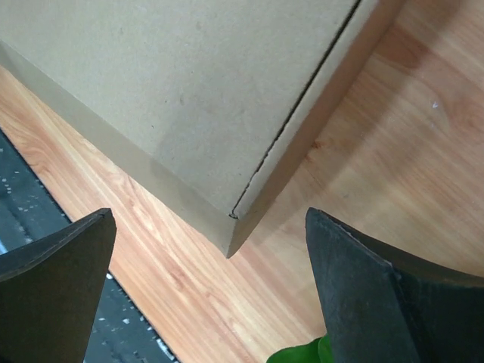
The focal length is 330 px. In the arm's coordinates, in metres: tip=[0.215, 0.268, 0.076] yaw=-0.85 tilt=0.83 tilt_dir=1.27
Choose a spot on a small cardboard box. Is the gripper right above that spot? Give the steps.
Small cardboard box: pixel (200, 85)
Spot straight below the gripper: (203, 215)
Gap right in the picture ≈ 0.005 m
Gap up in the picture ≈ 0.058 m
Picture right, in the arm's axes = (cos(yaw), sin(yaw)) = (cos(-0.85), sin(-0.85)) = (0.660, -0.751)
Picture up, in the arm's axes = (-sin(yaw), cos(yaw)) = (0.751, 0.660)
Move = gap right × picture right + gap up × picture up = 0.005 × (0.660, -0.751) + 0.058 × (0.751, 0.660) = (0.047, 0.035) m
New position = tip + move = (0.215, 0.268) + (0.047, 0.035) = (0.262, 0.303) m
Distance to move = √(0.047² + 0.035²) = 0.059 m
Lined up (within 0.02 m)? 0.059 ≥ 0.02, so no
